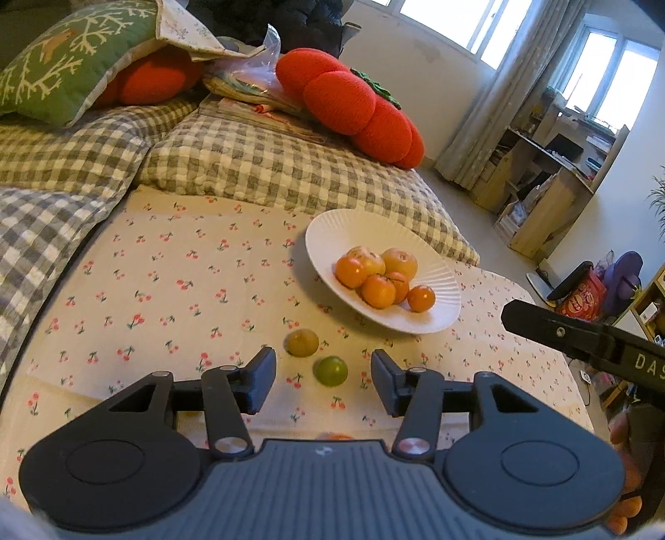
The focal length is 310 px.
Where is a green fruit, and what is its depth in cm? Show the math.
Position in the image: (331, 371)
Endpoints: (316, 379), (346, 364)
Size in pixels = √((346 − 316)² + (379 − 364)²) = 34 px
Real size ≈ 3.0 cm
Depth = focal length × real size ÷ size in pixels = 310 × 3.0 ÷ 34 = 27.4 cm
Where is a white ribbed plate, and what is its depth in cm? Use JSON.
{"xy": [441, 322], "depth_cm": 33.7}
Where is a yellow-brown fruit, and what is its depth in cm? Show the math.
Position in the image: (301, 342)
Endpoints: (283, 343), (319, 343)
Size in pixels = 319 − 283 = 36 px
Real size ≈ 3.3 cm
Depth = focal length × real size ÷ size in pixels = 310 × 3.3 ÷ 36 = 28.4 cm
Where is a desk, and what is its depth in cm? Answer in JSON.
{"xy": [549, 195], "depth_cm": 153.5}
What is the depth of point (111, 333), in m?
0.227
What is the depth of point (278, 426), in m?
0.232
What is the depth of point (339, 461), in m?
0.055
